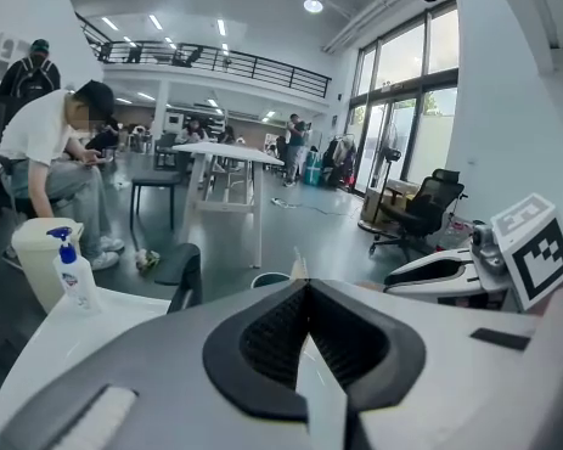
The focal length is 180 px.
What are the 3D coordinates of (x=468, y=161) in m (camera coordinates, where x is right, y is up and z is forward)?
(2.305, 0.688, 1.501)

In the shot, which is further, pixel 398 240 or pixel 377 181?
pixel 377 181

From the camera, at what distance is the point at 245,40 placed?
3825mm

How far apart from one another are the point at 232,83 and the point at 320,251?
5299 mm

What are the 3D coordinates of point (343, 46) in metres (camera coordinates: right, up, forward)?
(1.709, 5.127, 3.595)

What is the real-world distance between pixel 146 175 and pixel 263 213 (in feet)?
4.388

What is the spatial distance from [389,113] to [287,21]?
4338 mm

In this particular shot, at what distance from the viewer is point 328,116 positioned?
4807mm

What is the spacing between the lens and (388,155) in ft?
6.328

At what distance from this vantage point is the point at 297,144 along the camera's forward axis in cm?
371.9

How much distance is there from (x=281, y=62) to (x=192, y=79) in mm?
2703

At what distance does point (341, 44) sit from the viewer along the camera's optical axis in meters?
3.510

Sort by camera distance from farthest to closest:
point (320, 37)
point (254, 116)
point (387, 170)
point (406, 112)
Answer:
point (254, 116), point (320, 37), point (406, 112), point (387, 170)

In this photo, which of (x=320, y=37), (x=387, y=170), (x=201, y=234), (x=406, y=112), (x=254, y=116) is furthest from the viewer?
(x=254, y=116)

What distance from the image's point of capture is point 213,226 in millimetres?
1742

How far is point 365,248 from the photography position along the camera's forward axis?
70.49 inches

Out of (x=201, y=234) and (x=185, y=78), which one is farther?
(x=185, y=78)

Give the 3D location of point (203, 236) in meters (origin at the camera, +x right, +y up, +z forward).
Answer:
(-0.660, -0.110, 1.543)

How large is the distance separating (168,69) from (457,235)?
7.015m

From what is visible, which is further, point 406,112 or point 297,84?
point 297,84

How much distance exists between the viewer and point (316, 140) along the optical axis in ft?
17.755

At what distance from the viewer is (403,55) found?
2316 millimetres

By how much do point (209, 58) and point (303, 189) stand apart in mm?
4935
